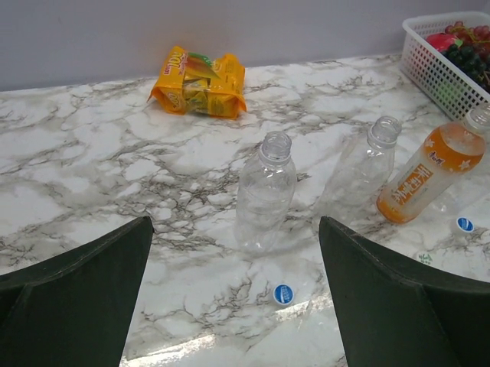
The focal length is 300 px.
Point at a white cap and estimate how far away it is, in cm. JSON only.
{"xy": [283, 294], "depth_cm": 39.6}
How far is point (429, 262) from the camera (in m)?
0.456
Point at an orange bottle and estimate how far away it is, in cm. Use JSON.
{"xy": [452, 151], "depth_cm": 34.9}
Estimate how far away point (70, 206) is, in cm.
45.8
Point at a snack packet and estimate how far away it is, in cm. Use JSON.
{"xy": [194, 83], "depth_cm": 55.2}
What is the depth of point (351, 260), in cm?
10.6
